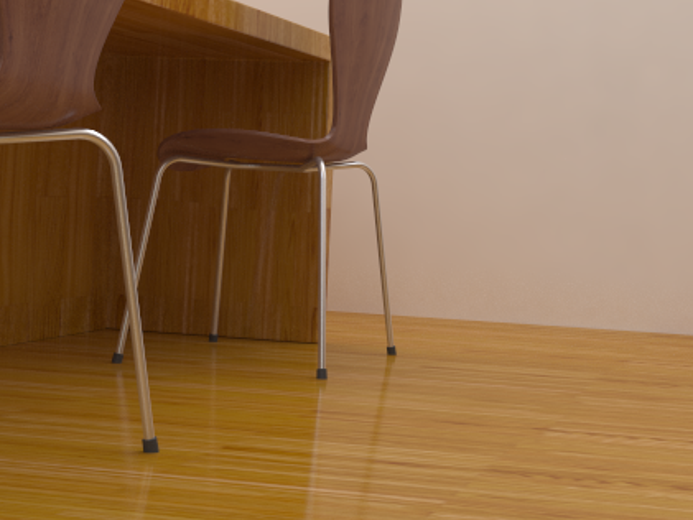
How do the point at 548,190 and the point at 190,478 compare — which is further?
the point at 548,190

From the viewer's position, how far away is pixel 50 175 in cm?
278

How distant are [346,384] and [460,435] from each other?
0.47 meters

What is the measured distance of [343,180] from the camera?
12.1 ft

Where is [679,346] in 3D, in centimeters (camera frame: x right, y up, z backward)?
(72, -19, -314)

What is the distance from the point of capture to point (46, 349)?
264 centimetres

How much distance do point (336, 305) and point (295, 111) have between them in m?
0.90

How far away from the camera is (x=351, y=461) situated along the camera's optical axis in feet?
5.48

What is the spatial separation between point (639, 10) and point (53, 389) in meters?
1.87

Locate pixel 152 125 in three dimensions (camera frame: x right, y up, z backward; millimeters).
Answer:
(-390, 273, -2991)

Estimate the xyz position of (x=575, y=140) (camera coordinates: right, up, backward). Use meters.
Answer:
(0.55, 0.29, -3.49)

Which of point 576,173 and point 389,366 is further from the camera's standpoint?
point 576,173

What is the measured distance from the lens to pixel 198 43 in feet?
8.72

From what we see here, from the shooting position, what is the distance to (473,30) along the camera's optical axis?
140 inches

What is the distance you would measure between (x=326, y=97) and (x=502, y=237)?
840 mm

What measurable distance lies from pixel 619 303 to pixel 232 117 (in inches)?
43.4

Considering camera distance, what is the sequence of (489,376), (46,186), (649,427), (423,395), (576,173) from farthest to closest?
(576,173) → (46,186) → (489,376) → (423,395) → (649,427)

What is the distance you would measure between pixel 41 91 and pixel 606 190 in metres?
2.20

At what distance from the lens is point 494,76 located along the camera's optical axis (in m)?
3.55

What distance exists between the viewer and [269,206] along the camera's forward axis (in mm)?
2922

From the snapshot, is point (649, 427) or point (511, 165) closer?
point (649, 427)

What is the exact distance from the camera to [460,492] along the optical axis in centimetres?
152

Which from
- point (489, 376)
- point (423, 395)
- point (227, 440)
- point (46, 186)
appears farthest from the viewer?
point (46, 186)
